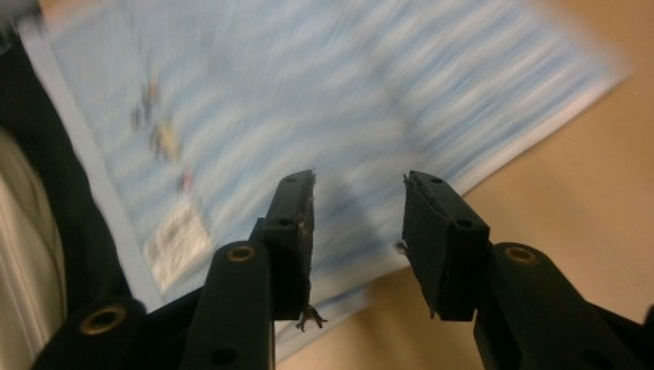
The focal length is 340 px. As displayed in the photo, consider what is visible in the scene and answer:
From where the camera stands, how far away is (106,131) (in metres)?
0.181

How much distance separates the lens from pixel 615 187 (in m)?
0.144

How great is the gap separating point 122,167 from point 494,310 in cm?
18.0

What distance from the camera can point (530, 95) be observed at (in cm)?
15.7

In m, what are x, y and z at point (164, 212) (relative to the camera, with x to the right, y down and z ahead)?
(-0.080, 0.013, 0.166)

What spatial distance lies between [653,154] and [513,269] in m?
0.134

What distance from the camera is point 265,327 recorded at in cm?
5.4

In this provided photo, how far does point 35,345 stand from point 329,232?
0.153 metres

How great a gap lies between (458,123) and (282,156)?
0.085 m

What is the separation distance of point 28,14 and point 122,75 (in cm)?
8.4

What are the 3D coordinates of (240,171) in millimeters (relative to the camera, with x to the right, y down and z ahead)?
(-42, -6, 166)

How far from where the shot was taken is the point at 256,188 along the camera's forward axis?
163 millimetres

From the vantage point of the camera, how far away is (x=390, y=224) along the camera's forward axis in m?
0.152

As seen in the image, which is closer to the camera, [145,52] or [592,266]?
[592,266]

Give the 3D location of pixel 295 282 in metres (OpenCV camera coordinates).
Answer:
(-0.007, 0.022, 0.078)

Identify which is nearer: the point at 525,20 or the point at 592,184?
the point at 592,184

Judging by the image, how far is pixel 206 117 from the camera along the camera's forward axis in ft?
0.575

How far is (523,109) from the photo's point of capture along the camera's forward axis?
0.156 metres

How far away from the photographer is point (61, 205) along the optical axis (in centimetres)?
19.7

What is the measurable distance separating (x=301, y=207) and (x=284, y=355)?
9.0 cm

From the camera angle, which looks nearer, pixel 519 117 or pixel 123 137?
pixel 519 117
